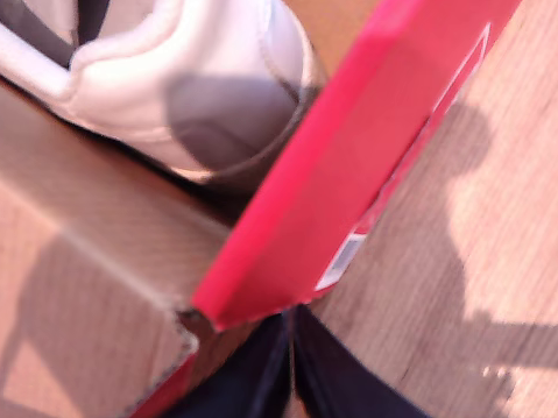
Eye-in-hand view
quick q: the point at (x=279, y=409) farther from cam than the point at (x=97, y=111)?
Answer:
No
Which one is farther, camera-wise: the point at (x=274, y=220) or the point at (x=463, y=113)?
Answer:
point at (x=463, y=113)
How far are the point at (x=71, y=94) and the point at (x=463, y=113) from each other in meters? Digits only.
Answer:
0.129
